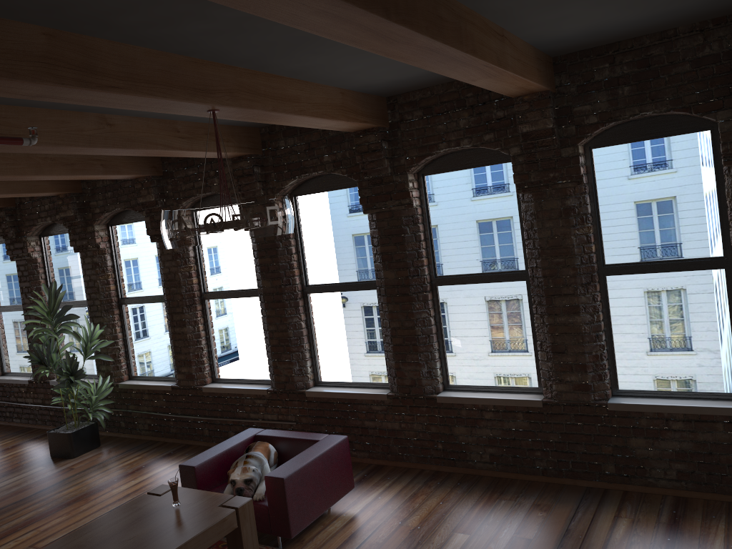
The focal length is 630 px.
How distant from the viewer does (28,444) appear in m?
8.23

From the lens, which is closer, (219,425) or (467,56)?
(467,56)

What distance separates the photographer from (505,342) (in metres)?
5.49

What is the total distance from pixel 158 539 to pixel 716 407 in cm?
390

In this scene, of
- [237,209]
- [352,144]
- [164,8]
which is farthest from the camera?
[352,144]

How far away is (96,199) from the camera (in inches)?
306

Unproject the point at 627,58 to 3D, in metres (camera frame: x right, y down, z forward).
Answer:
(1.89, -1.35, 4.58)

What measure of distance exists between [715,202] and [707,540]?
2.30m

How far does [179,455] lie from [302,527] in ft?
9.59

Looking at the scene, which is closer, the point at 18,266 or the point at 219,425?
the point at 219,425

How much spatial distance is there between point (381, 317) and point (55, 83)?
148 inches

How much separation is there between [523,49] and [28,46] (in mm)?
2928

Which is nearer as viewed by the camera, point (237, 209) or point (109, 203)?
point (237, 209)

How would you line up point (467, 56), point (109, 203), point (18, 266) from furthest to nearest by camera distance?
1. point (18, 266)
2. point (109, 203)
3. point (467, 56)

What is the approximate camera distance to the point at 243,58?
3.81m

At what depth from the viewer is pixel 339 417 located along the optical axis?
6.27 metres

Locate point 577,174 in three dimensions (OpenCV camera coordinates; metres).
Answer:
(1.61, -0.54, 4.84)

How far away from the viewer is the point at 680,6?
387 centimetres

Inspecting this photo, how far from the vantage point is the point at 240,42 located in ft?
11.4

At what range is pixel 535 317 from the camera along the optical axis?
17.2 ft

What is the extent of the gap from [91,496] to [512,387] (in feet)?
13.8

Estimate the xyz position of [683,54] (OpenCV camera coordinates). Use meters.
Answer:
(2.20, -1.32, 4.39)

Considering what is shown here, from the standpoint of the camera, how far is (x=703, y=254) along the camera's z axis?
15.3ft
